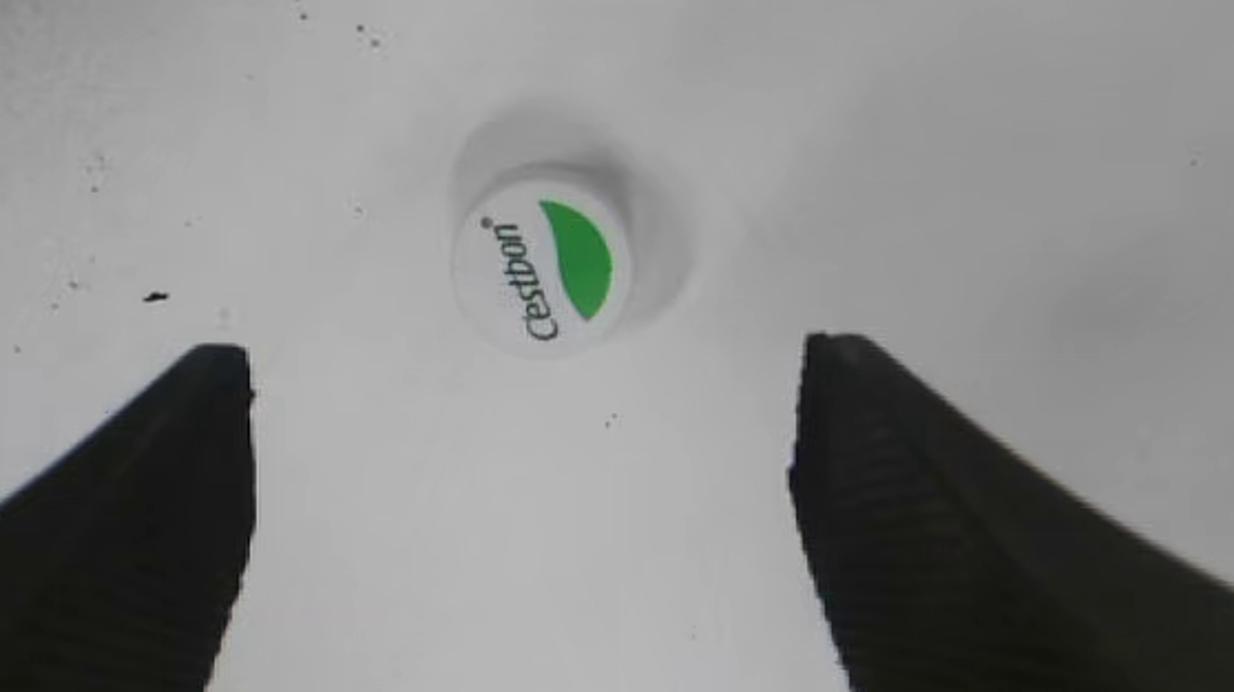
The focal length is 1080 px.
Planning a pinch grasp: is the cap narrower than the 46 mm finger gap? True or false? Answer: true
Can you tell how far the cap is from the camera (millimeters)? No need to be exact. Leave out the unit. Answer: 176
